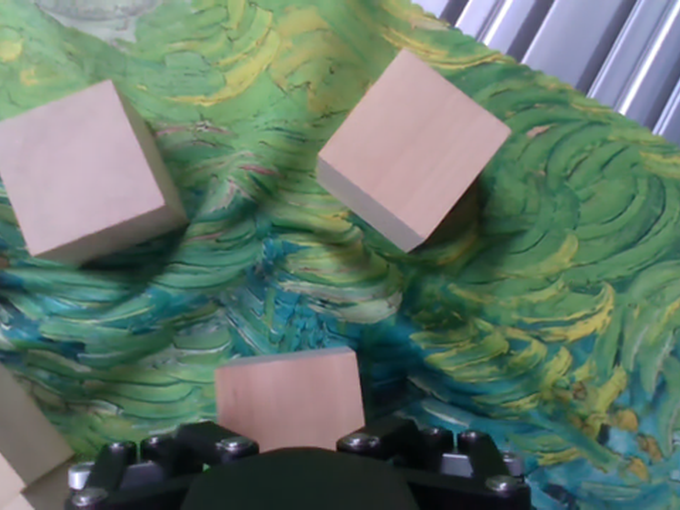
Query: How far away from the viewer does the spot at column 422, row 77 sit?
A. 21.7 in
B. 43.2 in
C. 10.9 in
D. 5.5 in
Result: C.
Query: From this vantage point, how far off is the spot at column 291, row 435?
A. 20.6 in
B. 29.3 in
C. 10.2 in
D. 14.5 in
Result: C.
Query: Tell me the distance from the viewpoint to the spot at column 220, row 191.
A. 32.9 in
B. 7.2 in
C. 19.8 in
D. 12.0 in
Result: D.
Query: Estimate how far from the lens the spot at column 598, row 160 is.
A. 6.6 in
B. 13.3 in
Result: B.
